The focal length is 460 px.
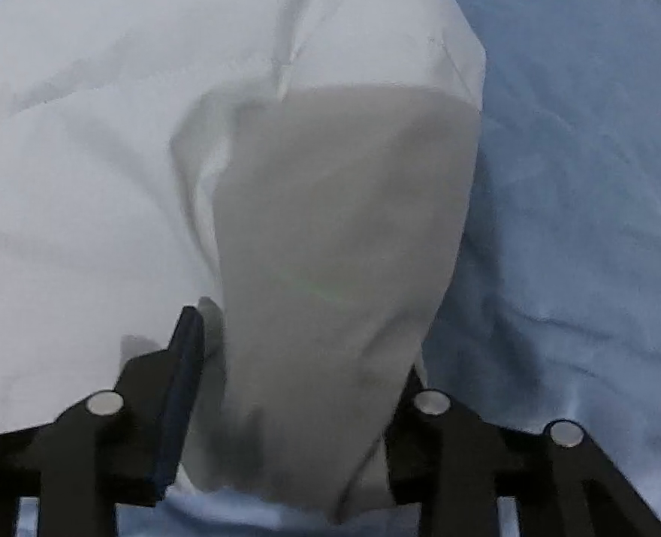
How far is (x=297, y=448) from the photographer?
0.085m

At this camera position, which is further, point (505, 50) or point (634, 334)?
point (505, 50)

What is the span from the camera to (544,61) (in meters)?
0.232

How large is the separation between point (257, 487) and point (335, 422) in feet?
0.073

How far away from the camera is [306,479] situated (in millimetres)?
83

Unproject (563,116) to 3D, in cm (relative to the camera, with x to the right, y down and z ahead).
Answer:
(12.8, -7.5, 21.7)

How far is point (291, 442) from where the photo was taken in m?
0.085

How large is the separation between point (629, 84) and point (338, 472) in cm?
25.6

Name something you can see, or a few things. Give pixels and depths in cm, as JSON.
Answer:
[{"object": "blue sheet", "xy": [641, 93], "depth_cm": 20.7}]

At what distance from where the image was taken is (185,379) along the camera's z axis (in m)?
0.089

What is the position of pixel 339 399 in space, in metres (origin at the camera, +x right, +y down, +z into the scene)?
(0.002, 0.025, 0.085)

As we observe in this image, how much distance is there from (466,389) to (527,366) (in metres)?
0.027

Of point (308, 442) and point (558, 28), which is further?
point (558, 28)

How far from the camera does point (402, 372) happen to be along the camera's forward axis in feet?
0.290

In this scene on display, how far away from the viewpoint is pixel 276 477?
0.085 m

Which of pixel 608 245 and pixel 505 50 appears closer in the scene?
pixel 608 245

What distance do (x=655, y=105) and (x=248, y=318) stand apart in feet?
0.811

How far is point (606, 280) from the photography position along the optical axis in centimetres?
17.9
